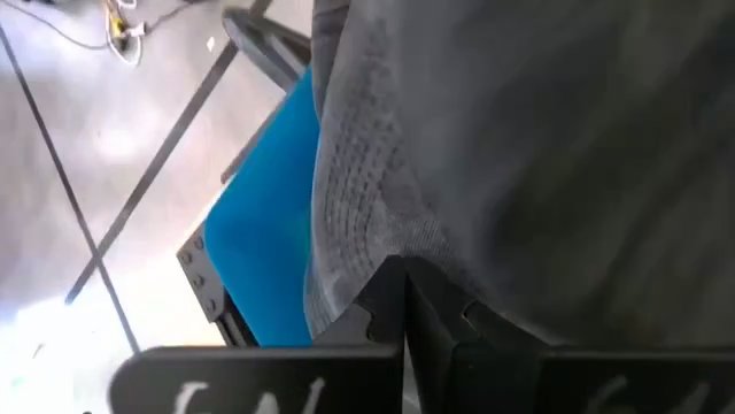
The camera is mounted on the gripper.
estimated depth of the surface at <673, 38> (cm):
12
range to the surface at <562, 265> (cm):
13
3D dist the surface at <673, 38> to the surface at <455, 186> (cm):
8
